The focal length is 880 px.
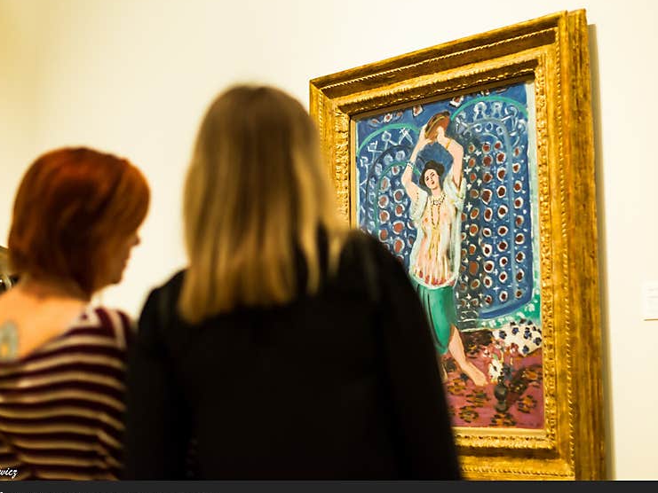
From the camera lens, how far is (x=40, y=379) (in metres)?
1.53

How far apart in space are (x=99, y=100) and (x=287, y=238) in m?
3.55

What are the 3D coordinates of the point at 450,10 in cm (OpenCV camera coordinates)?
(44, -87, 323)

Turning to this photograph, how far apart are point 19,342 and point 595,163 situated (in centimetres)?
189

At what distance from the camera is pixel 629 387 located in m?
2.64

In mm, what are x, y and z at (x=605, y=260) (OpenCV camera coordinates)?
(852, 42, 2727)

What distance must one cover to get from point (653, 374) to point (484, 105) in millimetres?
1058

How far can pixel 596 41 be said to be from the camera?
111 inches

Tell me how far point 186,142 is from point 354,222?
3.85 ft

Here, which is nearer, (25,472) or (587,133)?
(25,472)

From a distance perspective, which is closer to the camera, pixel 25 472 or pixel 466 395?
pixel 25 472

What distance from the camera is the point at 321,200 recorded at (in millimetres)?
1453

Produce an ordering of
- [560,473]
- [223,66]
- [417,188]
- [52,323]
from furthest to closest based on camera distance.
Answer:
[223,66] → [417,188] → [560,473] → [52,323]

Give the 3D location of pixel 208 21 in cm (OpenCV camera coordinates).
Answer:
(-57, -106, 415)

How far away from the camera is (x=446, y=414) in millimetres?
1404

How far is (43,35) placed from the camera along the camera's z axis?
202 inches

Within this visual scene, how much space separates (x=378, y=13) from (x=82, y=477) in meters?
2.41

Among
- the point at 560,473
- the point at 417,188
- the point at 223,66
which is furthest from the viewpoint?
the point at 223,66

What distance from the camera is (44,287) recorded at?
63.7 inches

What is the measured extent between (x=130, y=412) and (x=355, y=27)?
95.6 inches

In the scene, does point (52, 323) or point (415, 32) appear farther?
point (415, 32)

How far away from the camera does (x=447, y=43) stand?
10.3ft

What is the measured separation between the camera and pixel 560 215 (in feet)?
9.06
